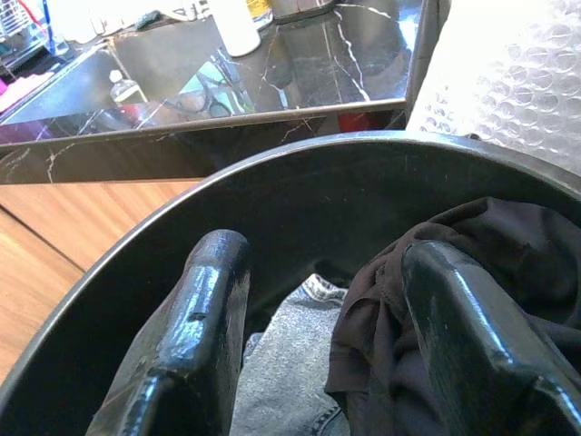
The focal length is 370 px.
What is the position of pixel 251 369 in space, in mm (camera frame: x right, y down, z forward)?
(-33, 119, 286)

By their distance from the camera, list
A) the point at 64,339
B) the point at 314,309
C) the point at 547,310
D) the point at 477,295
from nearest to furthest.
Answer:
the point at 477,295
the point at 547,310
the point at 64,339
the point at 314,309

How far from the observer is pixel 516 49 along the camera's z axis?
160mm

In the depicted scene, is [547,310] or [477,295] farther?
[547,310]

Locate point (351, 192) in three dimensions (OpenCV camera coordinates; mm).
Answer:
(38, -17, 246)

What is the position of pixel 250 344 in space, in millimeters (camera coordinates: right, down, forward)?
(-37, 108, 312)

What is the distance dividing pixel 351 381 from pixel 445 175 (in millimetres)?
139

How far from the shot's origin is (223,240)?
0.292ft

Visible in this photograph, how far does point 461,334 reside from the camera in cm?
6.8

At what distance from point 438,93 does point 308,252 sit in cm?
15.1

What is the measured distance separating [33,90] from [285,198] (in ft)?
3.142

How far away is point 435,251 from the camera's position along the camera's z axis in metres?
0.086

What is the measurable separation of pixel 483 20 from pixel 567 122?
66mm

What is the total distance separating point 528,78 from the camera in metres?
0.160

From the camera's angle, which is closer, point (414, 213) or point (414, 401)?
point (414, 401)

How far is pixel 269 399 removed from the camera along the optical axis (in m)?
0.272

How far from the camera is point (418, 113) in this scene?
0.265 meters

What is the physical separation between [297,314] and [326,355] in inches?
1.88

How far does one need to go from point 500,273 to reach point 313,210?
0.434 ft

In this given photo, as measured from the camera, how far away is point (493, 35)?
17.6cm

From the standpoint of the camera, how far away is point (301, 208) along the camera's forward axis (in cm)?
26.7

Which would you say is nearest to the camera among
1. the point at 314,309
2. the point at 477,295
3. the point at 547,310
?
the point at 477,295

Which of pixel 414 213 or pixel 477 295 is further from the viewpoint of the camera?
pixel 414 213
